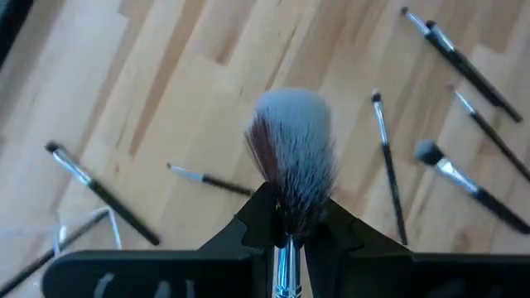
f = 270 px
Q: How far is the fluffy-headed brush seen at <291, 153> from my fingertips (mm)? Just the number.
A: 37
